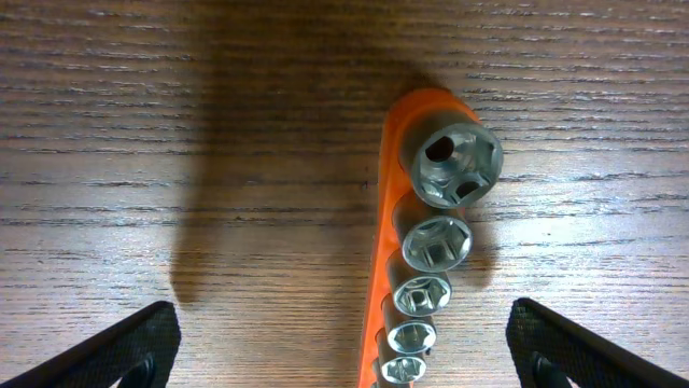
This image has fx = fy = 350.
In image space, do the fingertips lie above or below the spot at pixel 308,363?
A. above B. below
A
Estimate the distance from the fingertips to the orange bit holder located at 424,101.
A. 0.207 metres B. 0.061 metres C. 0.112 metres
B
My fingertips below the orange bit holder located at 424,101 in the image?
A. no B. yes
B
